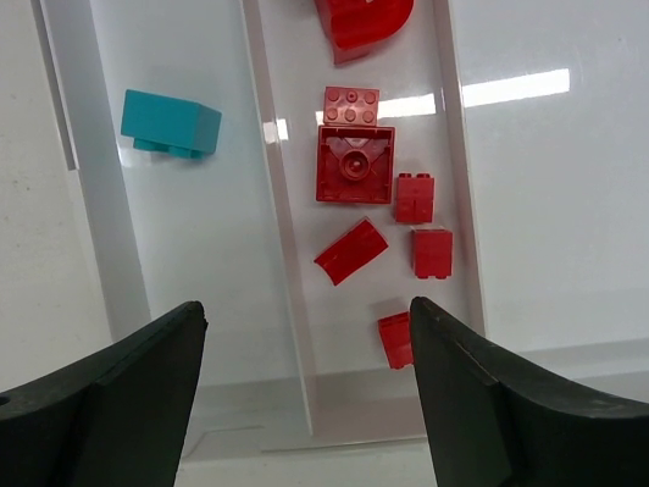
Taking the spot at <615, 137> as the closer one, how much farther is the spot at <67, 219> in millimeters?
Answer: 38 mm
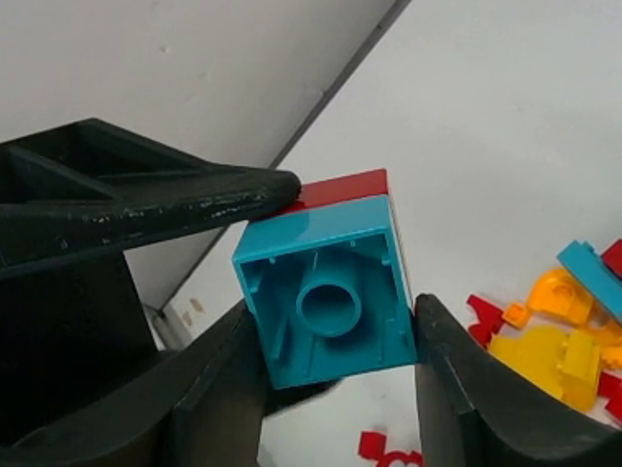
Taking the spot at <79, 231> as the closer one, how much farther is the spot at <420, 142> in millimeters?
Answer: 516 mm
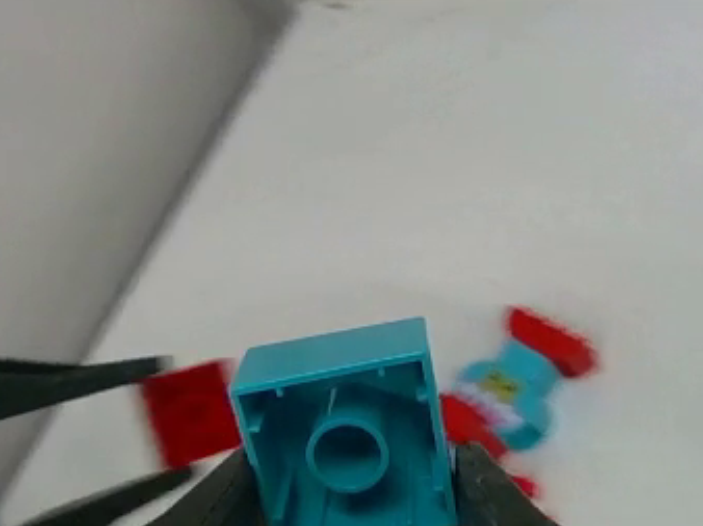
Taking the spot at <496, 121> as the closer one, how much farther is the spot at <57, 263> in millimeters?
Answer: 193 mm
